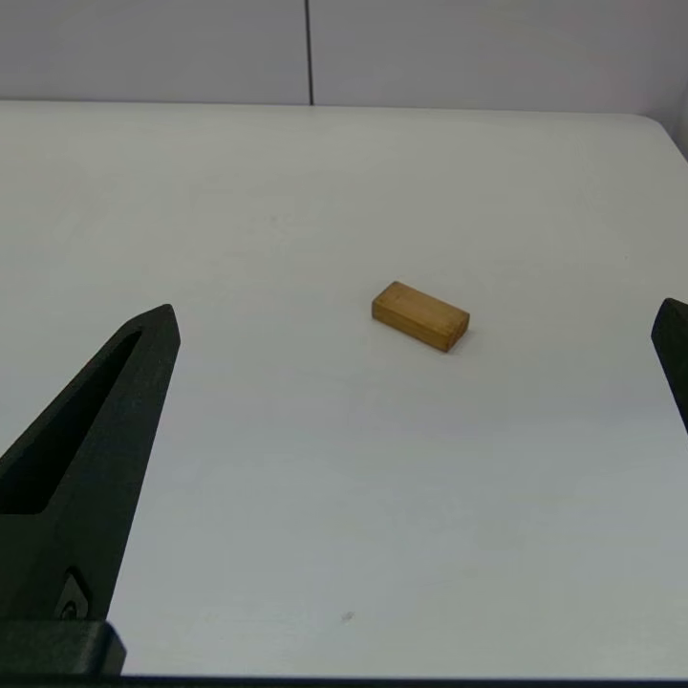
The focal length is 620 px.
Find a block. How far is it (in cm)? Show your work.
Position in the image: (417, 313)
Edge pixels: (378, 297), (461, 334)
Size in pixels = sqrt((461 - 378)**2 + (334 - 297)**2) = 91 px
True size ~ 6.1 cm
Distance = focal length * true size / size in pixels = 620 * 6.1 / 91 = 41.6 cm
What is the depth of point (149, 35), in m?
0.626
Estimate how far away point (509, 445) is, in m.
0.344
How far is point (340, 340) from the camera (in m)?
0.406
